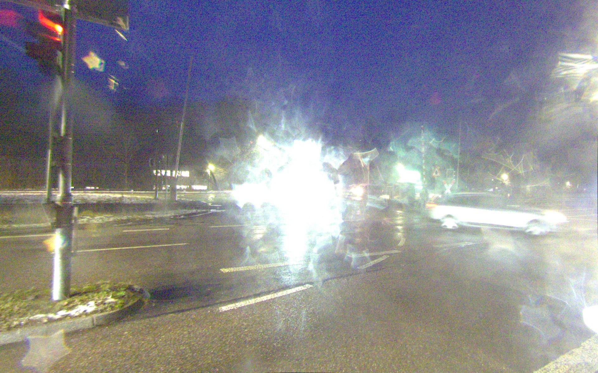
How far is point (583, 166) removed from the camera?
15.1 meters

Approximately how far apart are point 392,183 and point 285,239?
3816 centimetres

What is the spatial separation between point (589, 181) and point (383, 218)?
10.2m

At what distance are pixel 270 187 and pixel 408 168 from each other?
34488 mm

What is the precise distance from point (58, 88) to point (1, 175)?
4824 cm

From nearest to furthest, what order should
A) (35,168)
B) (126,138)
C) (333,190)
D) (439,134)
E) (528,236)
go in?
(35,168), (528,236), (439,134), (126,138), (333,190)

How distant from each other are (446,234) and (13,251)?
1334 centimetres

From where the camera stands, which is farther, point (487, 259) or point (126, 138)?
point (126, 138)

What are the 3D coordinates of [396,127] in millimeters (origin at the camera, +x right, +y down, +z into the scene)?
(6871, -4238, 22039)

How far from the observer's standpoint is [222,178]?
6430 centimetres

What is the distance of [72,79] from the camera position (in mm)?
3774

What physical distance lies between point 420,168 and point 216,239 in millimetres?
16919

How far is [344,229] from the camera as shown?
11.1m

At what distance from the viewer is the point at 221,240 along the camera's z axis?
8.60m

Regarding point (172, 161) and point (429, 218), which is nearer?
point (429, 218)

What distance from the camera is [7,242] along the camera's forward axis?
7876mm

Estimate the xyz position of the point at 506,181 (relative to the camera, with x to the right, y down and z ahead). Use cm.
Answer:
(2044, -73, 3050)

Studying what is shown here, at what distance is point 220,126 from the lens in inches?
1954

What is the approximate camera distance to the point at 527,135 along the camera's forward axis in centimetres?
3564

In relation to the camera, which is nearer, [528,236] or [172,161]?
[528,236]

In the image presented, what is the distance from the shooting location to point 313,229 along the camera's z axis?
10.7 m

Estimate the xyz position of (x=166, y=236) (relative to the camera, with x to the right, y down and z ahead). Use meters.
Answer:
(-4.01, 1.38, 9.13)

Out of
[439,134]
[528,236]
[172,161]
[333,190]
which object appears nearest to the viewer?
[528,236]
